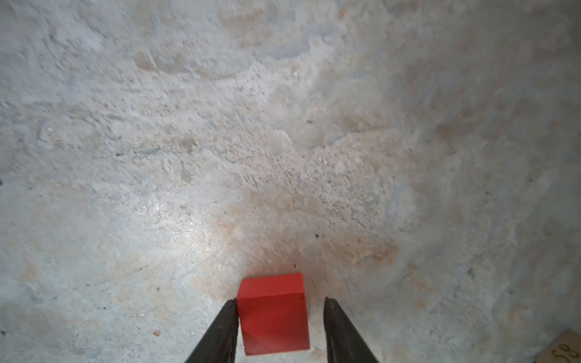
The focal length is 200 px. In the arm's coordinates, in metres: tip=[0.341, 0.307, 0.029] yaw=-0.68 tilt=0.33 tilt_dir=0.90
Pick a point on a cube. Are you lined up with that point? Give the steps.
Cube: at (272, 314)
Spot straight below the gripper: (277, 312)
Offset right in the image ≈ -0.003 m
Offset up in the image ≈ 0.003 m
Image right, in the arm's axes = (cos(yaw), sin(yaw)) = (cos(-0.68), sin(-0.68)) = (0.778, -0.629)
Image up, in the arm's axes = (-sin(yaw), cos(yaw)) = (0.629, 0.778)
Move = offset right · image right + offset up · image up = -0.003 · (0.778, -0.629) + 0.003 · (0.629, 0.778) = (0.000, 0.004) m
New position = tip + move = (0.341, 0.307) + (0.000, 0.004) = (0.341, 0.311) m
Distance to move = √(0.000² + 0.004²) = 0.004 m
Lined up (within 0.02 m)? 0.004 < 0.02, so yes
